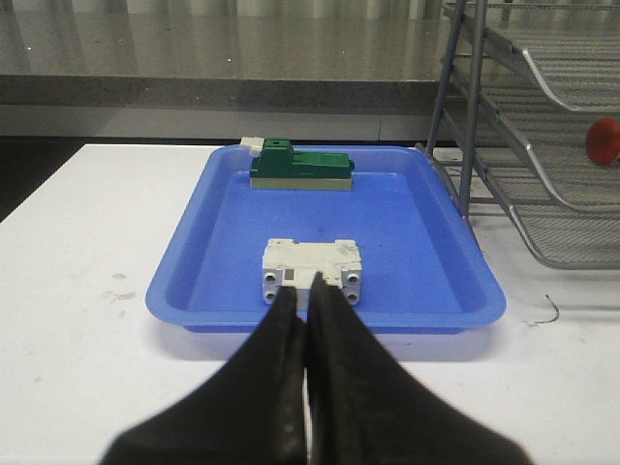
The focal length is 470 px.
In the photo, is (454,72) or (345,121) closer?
(454,72)

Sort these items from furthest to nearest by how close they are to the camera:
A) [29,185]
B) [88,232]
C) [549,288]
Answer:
[29,185]
[88,232]
[549,288]

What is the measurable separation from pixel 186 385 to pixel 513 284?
27.5cm

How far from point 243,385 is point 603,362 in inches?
13.45

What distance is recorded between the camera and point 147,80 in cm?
63.3

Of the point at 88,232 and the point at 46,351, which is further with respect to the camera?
the point at 88,232

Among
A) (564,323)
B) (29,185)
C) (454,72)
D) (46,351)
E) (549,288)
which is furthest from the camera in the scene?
(29,185)

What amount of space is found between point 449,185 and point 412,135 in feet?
0.58

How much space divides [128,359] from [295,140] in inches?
16.66

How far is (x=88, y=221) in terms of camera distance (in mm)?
488

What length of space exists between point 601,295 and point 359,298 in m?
0.20

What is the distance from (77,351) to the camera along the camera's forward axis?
1.089 ft

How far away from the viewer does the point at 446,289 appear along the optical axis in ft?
1.29

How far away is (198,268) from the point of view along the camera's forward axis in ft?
1.34

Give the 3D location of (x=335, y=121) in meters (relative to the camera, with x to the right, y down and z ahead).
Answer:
(0.035, -0.126, 0.666)

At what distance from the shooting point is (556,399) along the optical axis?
303 millimetres

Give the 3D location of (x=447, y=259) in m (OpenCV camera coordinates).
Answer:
(0.119, 0.042, 0.416)

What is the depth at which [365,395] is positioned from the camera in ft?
0.23

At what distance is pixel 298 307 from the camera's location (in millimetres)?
344

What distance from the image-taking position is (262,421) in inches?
2.49

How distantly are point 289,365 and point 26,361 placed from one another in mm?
310

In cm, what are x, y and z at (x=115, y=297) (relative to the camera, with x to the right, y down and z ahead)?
(-15.6, 6.9, 38.2)

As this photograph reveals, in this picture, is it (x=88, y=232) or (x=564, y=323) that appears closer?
(x=564, y=323)
